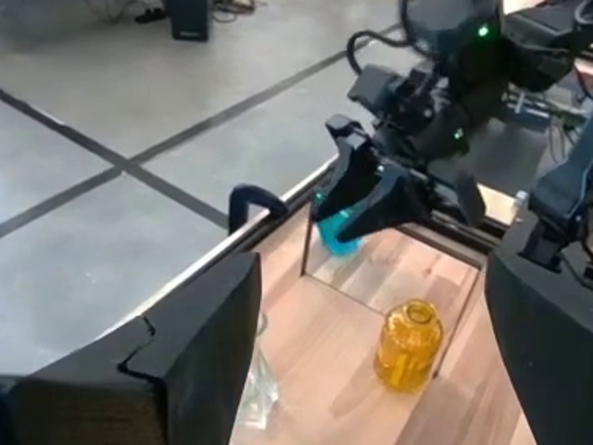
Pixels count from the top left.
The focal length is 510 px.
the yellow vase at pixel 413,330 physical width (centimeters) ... 5.8
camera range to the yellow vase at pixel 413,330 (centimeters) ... 50.6
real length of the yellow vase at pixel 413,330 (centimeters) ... 9.9
